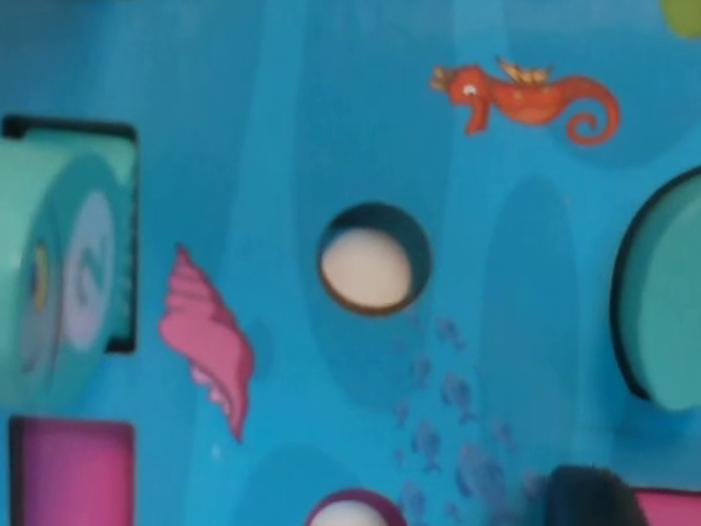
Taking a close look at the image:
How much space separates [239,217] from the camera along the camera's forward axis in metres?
0.11

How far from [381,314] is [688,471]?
39 millimetres

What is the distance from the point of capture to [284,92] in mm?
110

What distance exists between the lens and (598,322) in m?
0.11

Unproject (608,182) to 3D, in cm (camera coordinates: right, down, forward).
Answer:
(2.7, -0.8, 11.0)

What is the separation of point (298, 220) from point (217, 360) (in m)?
0.02

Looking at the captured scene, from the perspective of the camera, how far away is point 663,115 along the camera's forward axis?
0.357ft

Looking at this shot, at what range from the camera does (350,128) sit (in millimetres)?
110

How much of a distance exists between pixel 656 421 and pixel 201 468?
2.01 inches

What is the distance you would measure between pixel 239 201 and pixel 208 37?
17 millimetres

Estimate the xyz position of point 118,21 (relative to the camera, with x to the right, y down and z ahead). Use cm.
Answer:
(-2.4, -2.4, 11.0)

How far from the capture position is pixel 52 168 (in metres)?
0.09

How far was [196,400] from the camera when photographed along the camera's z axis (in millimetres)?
116

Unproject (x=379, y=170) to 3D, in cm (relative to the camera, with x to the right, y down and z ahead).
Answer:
(0.3, -1.0, 11.1)

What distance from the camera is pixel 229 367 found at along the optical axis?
115 mm

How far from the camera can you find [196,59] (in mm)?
110
